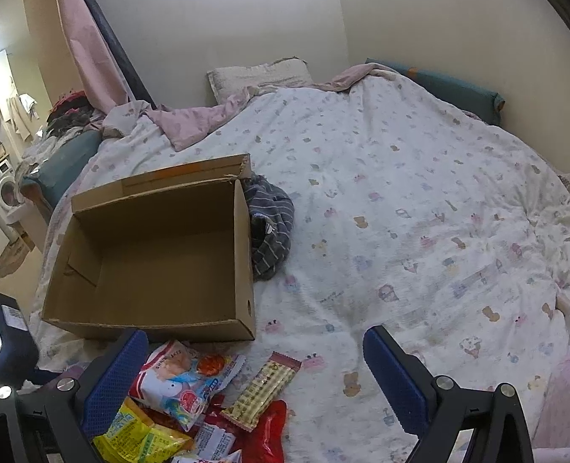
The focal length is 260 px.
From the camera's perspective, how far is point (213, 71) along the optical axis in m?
1.374

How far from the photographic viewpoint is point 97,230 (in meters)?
0.351

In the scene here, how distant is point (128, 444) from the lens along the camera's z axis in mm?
125

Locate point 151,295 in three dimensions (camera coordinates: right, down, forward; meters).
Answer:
(-0.195, 0.092, 0.337)

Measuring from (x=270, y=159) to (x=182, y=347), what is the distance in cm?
48.9

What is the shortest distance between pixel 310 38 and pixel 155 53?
1013 mm

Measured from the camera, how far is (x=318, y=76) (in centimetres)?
157.5

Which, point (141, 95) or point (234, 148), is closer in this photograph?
point (234, 148)

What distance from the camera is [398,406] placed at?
7.1 centimetres

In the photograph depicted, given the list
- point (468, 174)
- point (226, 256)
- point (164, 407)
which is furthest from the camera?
point (468, 174)

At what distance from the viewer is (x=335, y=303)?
31.4 cm

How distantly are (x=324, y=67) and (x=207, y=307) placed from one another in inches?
70.56

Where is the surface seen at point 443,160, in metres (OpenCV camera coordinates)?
(0.401, -0.186, 0.552)

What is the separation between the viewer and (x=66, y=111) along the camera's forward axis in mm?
728

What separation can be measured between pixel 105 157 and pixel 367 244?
709mm

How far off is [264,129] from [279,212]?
0.460 metres

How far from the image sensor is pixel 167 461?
0.436 ft

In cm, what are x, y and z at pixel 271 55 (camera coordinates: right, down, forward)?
(-5.1, -116.9, 143.0)

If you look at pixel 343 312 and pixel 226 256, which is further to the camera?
pixel 226 256

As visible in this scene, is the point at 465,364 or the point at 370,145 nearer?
the point at 465,364

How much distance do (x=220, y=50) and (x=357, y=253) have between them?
5.314ft

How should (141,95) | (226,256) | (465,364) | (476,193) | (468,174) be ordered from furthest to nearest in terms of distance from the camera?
(141,95) → (468,174) → (476,193) → (226,256) → (465,364)

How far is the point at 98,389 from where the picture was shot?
54mm
